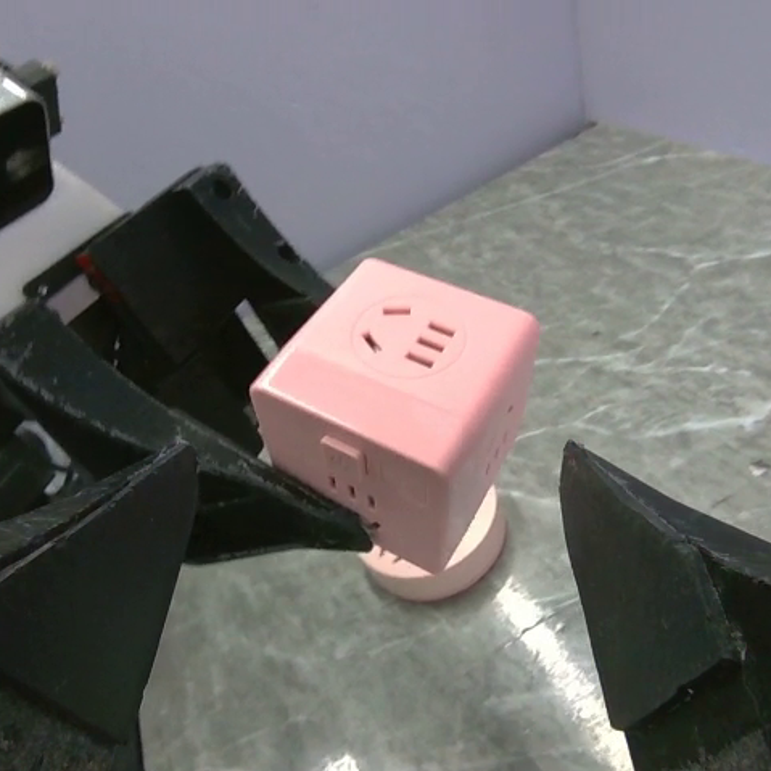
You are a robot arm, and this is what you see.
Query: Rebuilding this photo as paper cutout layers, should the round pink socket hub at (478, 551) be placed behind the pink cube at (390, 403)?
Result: yes
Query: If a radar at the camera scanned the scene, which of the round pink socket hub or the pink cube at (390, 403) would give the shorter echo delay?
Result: the pink cube
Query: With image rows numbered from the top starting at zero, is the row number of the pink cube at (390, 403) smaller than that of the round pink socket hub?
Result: yes
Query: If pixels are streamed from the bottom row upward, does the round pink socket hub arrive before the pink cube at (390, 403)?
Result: yes
